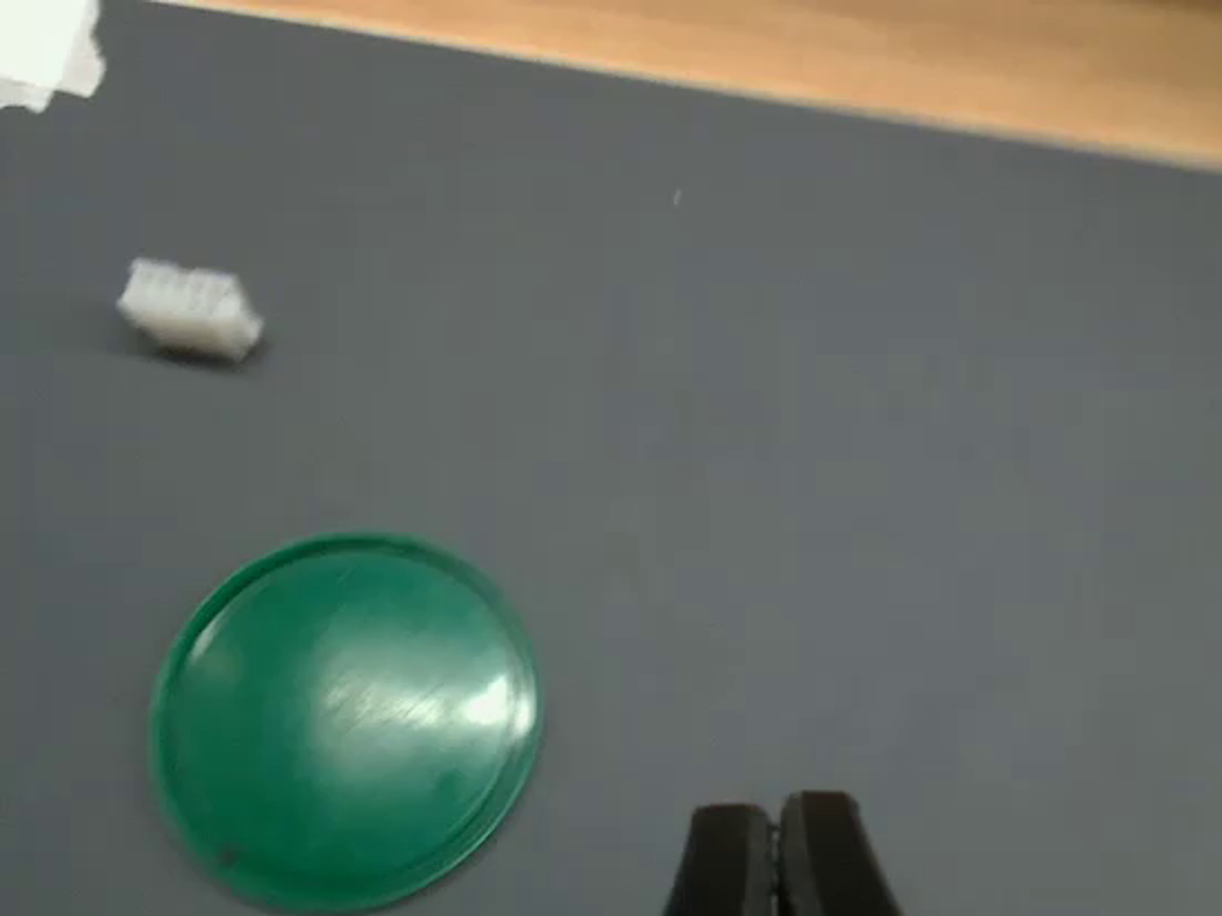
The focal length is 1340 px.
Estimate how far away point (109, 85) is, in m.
0.38
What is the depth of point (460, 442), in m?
0.35
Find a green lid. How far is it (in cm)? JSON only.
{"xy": [344, 724], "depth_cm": 32.2}
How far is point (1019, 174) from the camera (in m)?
0.38
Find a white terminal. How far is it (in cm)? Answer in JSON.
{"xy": [189, 313], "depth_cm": 33.3}
